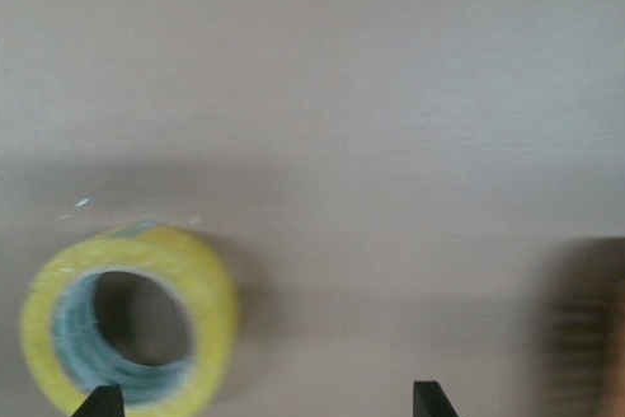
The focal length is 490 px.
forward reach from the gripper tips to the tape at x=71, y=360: 4 in
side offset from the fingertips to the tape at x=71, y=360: left 5 in
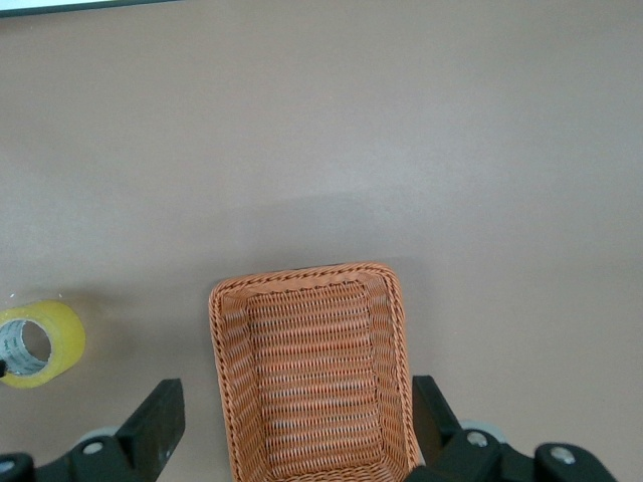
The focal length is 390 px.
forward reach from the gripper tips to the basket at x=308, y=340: 15 in
